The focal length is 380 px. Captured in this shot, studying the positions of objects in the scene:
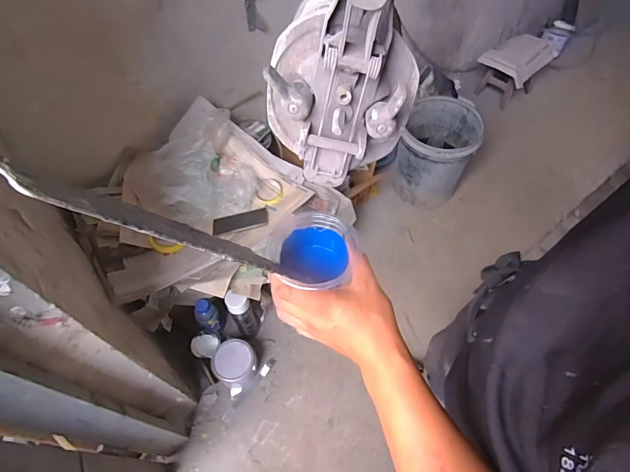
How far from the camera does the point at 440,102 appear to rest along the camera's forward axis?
1539mm

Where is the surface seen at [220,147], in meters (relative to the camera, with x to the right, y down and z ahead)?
(-0.282, -0.267, 1.179)

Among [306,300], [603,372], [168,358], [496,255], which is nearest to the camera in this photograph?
[603,372]

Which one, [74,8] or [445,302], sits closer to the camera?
[74,8]

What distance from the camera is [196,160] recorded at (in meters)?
1.074

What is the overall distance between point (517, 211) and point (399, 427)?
1665mm

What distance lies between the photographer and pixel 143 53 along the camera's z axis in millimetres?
1087

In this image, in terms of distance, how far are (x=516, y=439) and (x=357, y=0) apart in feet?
1.070

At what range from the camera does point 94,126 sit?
3.634ft

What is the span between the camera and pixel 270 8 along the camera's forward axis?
3.936ft

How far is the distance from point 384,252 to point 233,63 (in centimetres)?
86.7

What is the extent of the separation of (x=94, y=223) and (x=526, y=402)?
3.521 ft

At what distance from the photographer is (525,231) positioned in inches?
64.91

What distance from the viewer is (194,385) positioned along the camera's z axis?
122.7 centimetres

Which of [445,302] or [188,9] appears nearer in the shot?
[188,9]

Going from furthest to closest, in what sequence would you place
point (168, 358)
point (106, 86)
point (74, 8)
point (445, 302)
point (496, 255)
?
1. point (496, 255)
2. point (445, 302)
3. point (168, 358)
4. point (106, 86)
5. point (74, 8)

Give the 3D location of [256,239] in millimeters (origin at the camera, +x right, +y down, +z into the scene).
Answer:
(-164, 10, 1102)

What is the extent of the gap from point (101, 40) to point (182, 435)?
1.104 m

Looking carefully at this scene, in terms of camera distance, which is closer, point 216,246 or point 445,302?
point 216,246

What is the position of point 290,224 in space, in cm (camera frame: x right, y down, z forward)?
(-2.4, -1.2, 39.6)

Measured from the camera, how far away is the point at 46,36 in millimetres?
934

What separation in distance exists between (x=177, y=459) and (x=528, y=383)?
1181 mm

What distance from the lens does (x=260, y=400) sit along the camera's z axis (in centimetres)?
123.5
